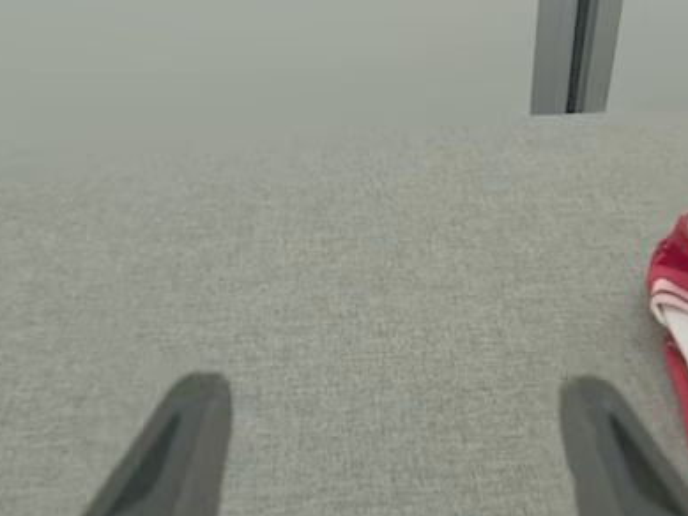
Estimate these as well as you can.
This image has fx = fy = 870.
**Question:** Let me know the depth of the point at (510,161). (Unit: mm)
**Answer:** 369 mm

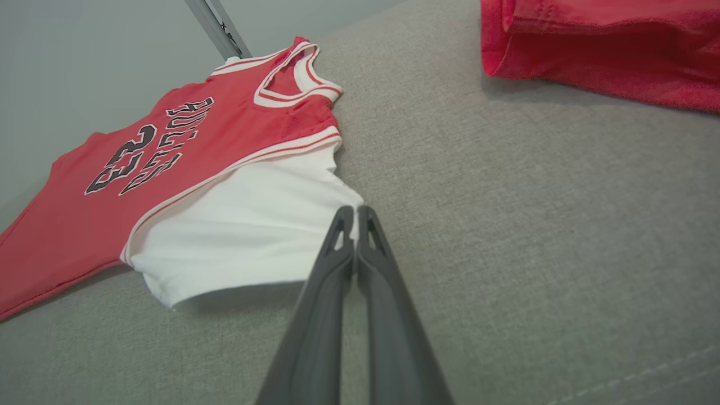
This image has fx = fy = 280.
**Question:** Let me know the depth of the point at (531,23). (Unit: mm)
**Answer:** 136 mm

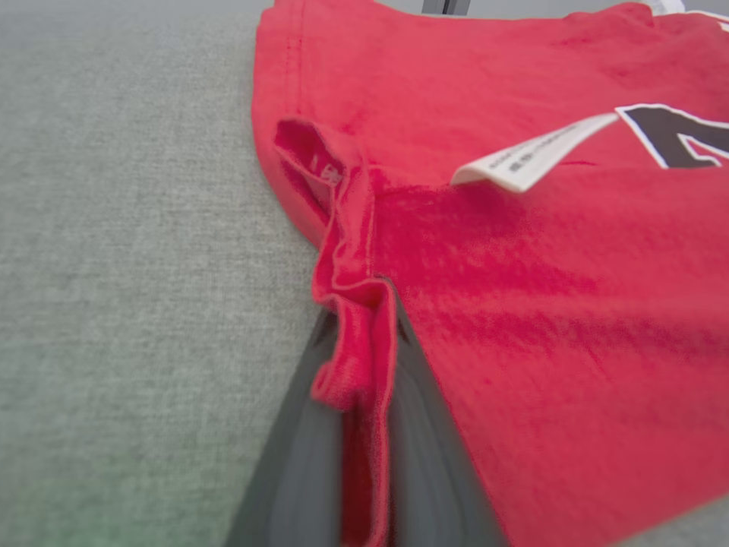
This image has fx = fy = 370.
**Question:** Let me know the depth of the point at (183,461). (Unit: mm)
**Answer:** 73 mm

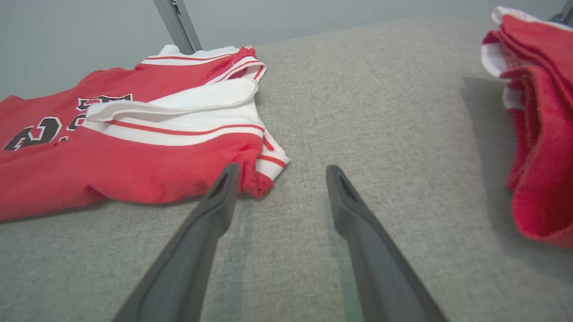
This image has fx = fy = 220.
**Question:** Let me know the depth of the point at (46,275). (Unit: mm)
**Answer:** 113 mm

